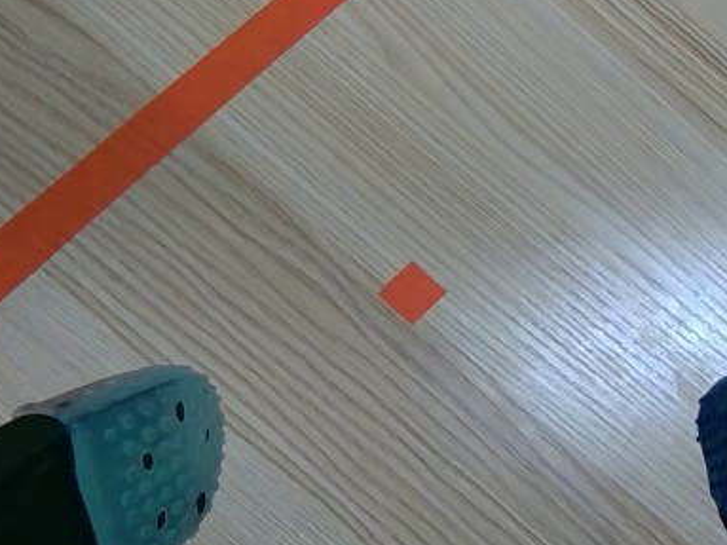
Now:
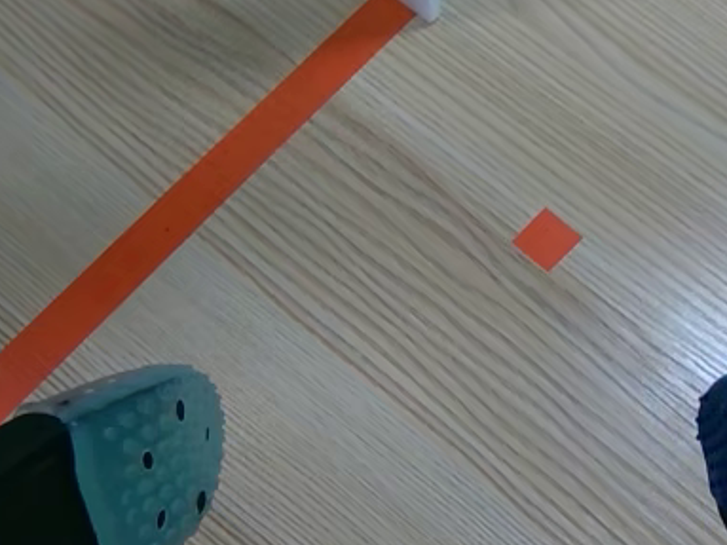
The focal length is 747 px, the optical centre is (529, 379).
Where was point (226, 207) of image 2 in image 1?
[76, 243]
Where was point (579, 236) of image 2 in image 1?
[444, 290]
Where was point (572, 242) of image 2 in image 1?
[436, 296]
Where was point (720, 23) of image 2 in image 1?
[584, 88]
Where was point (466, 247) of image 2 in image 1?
[331, 297]
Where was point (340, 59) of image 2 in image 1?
[204, 92]
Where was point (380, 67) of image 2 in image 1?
[247, 104]
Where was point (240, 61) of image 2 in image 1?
[92, 85]
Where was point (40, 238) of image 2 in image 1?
out of view
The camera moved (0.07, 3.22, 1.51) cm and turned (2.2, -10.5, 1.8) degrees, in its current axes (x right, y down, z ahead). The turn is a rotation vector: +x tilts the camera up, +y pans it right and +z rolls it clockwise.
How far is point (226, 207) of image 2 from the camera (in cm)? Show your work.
Same point in image 1: (76, 243)
Lens distortion: too large to triangulate
Depth by eye ~ 29.2 cm
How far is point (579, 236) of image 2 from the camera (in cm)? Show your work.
Same point in image 1: (444, 290)
Lens distortion: small
Corrected for the turn = (444, 290) rotated by (-2.2, 10.5, -1.8) degrees = (579, 320)
Shift in y = 320 - 236 = 84 px
Pixels from centre = 320 - 379 = -59 px
Depth = (focal length * move down - pixels from centre * move ahead) / shift = (747 * 3.22 - (-59) * 1.51) / 84 = (2405.34 - (-89.09)) / 84 = 2494.43 / 84 = 29.7 cm
